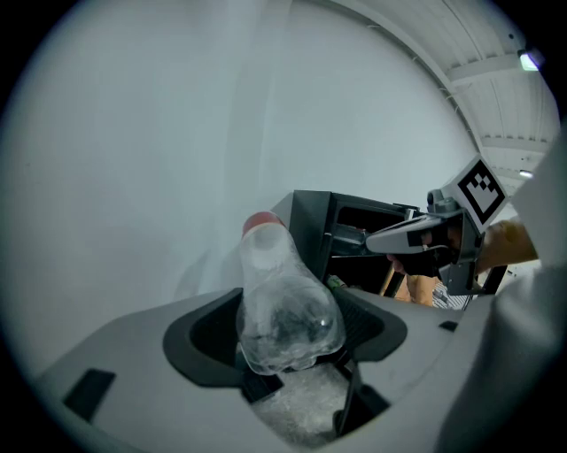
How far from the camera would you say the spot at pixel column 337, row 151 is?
about 63.9 cm
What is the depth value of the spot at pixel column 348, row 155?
about 65.5 cm
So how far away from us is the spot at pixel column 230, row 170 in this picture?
about 51.2 cm
